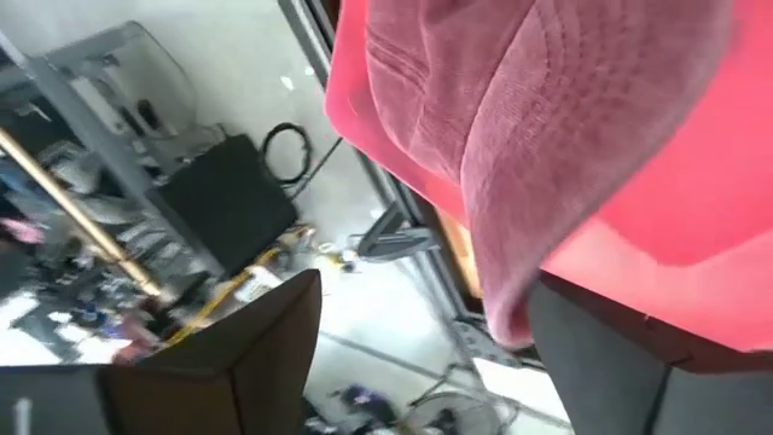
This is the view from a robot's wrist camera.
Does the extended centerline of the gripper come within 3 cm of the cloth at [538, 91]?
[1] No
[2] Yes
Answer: 1
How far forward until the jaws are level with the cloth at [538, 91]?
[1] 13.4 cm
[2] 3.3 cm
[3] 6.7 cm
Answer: 2
